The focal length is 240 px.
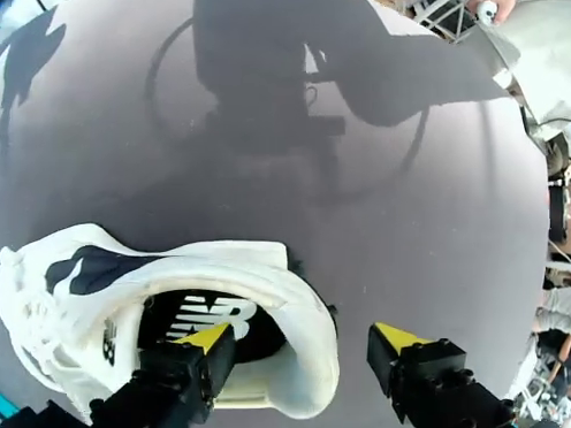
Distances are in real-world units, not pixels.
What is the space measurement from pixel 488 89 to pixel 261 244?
449 mm

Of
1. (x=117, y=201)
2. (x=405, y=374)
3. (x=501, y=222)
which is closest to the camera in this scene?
(x=405, y=374)

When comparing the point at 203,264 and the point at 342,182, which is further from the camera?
the point at 342,182

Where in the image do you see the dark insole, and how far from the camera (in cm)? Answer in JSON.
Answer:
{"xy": [208, 320], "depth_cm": 13.8}

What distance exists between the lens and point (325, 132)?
0.648 feet

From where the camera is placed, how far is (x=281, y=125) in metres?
0.190

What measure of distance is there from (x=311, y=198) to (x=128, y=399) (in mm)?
177

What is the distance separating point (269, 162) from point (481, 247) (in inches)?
11.28

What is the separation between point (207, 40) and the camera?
176 mm

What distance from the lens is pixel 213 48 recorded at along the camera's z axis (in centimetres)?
17.8

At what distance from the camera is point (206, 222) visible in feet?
0.578

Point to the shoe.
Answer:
[77,285]

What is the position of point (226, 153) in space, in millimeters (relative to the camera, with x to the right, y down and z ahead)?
(-46, -47, 180)

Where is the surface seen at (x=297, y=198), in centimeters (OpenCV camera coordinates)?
(0.9, -1.2, 19.1)

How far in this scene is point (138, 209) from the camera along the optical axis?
16.5 centimetres

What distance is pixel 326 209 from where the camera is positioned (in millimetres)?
196

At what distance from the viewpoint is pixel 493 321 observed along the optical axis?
253 millimetres

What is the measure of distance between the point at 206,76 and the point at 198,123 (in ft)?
0.150

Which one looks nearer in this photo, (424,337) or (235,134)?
(235,134)
